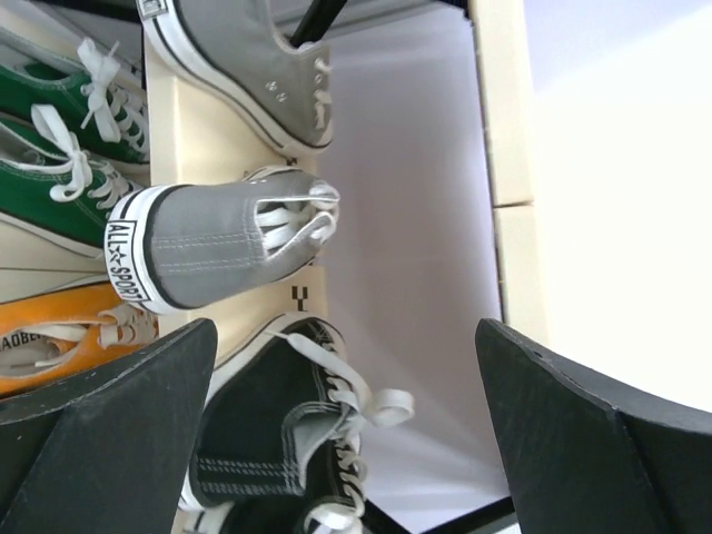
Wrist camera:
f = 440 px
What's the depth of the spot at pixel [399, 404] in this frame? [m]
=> 0.259 meters
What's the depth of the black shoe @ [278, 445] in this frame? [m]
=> 0.214 meters
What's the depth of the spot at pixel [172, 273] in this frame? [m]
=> 0.201 meters
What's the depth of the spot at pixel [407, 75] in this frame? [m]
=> 0.516 meters
